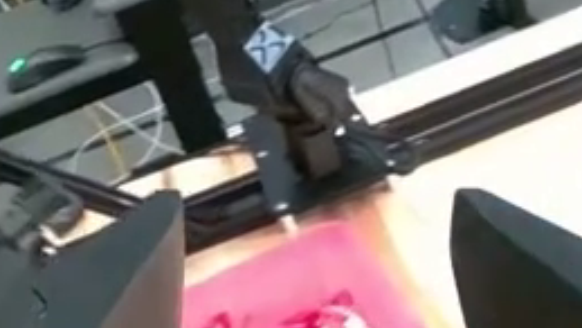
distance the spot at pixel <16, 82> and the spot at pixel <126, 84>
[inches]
6.4 inches.
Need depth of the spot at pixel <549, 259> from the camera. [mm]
83 millimeters.
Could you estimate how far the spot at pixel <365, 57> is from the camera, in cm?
298.2 centimeters.
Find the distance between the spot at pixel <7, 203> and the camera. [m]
0.580 meters.
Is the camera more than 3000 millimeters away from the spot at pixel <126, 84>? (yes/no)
No.
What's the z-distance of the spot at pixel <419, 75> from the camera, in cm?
86.2 centimeters.
